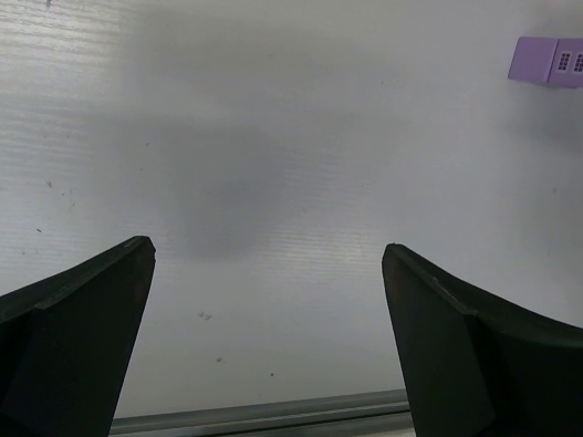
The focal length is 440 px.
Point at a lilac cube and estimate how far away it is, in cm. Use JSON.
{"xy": [574, 55], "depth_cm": 27.8}
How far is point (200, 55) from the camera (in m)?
0.248
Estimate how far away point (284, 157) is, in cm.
28.3
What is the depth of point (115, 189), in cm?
25.7
